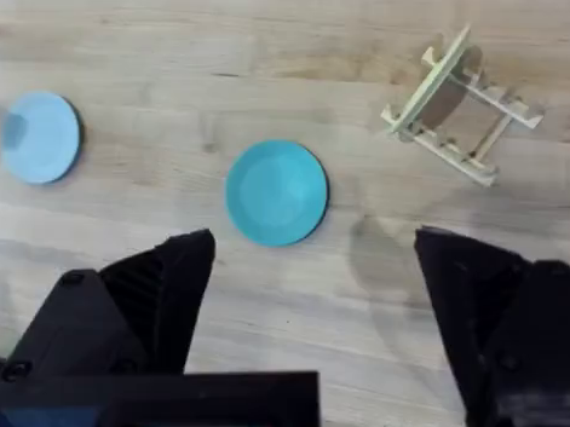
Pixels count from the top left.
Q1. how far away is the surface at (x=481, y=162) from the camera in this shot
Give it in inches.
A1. 16.6 inches

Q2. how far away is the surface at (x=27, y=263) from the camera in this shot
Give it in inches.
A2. 22.9 inches

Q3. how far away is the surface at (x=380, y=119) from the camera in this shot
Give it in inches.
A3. 17.9 inches

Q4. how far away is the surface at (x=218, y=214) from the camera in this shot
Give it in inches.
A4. 19.9 inches

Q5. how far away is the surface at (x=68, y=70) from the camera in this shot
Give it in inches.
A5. 22.2 inches

